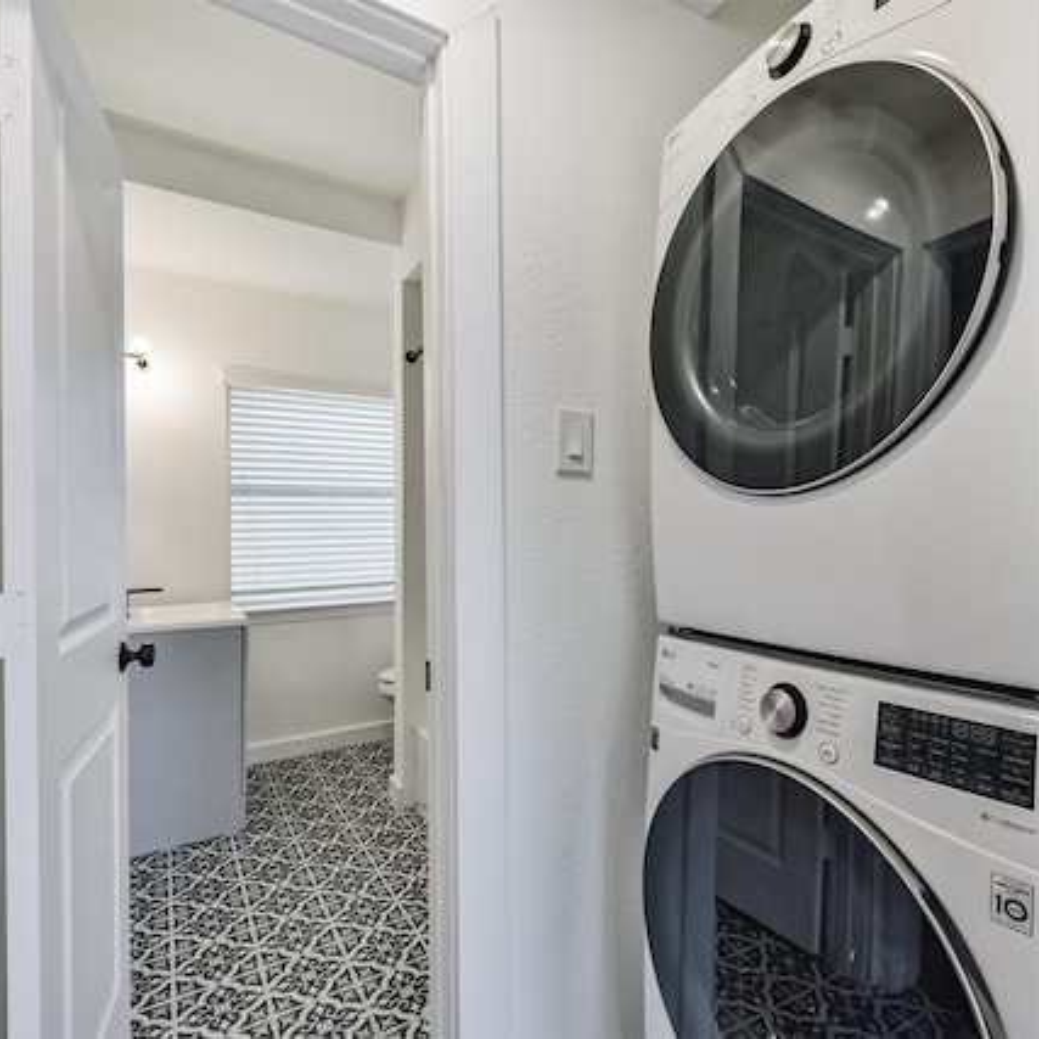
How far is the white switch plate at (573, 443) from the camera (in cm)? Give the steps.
Opposite edges: (575, 409), (574, 476)
Physical span ≈ 11.9 cm
Span in pixels = √((575 − 574)² + (476 − 409)²) = 67 px
Focal length ≈ 650 px
Distance from the camera = focal length × physical span / span in pixels = 650 × 11.9 / 67 = 115.4 cm
